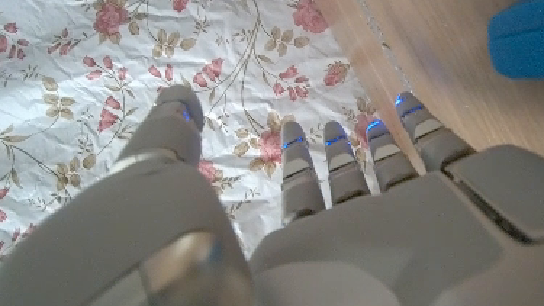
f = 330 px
Pixel (55, 199) or pixel (382, 74): which one is nearer the camera? pixel (382, 74)
From the camera, how far is pixel (63, 35)? Report lengths in inches. Digits only. 23
How far is pixel (164, 83) from where the picture was taken? Report lengths in inches. Digits only. 22
Estimate the distance between the camera and pixel (84, 100). Report lengths in inches. Digits only. 23
Estimate the distance that separates pixel (84, 100) and pixel (382, 74). Report lengths in inches. Digits only. 19
